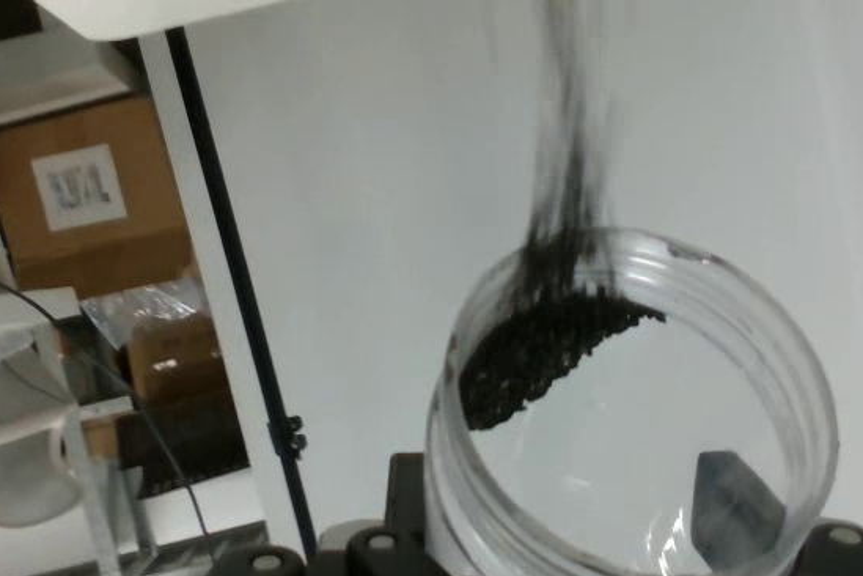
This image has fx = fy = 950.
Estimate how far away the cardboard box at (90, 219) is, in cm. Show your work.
Real size ≈ 23.0 cm
Edges: (64, 115), (109, 292)
Apparent size = sqrt((109 - 64)^2 + (292 - 115)^2) = 183 px
Distance from the camera = focal length * real size / apparent size = 950 * 23.0 / 183 = 119.4 cm
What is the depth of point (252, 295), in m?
0.898
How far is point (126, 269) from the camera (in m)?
1.239
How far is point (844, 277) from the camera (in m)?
1.007
